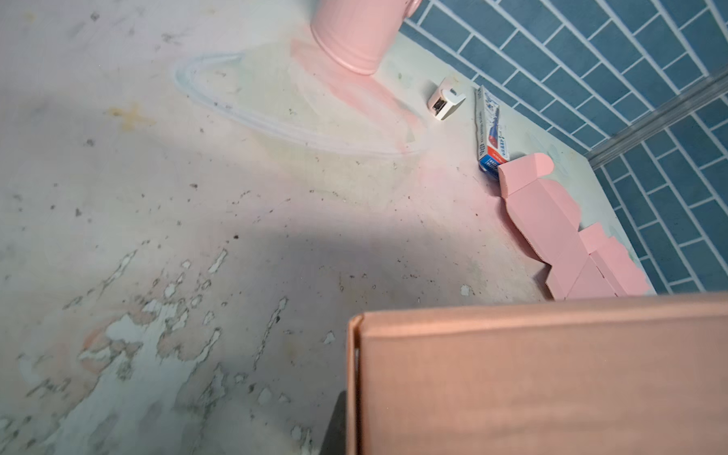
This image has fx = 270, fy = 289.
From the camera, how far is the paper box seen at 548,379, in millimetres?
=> 57 mm
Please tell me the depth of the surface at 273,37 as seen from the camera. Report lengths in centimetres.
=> 28.9 cm
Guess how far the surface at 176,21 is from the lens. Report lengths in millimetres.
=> 235 mm
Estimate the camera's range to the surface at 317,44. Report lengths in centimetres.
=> 32.4 cm
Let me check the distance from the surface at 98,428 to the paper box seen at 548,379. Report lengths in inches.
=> 6.7 in
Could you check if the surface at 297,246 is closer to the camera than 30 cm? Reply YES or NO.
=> YES
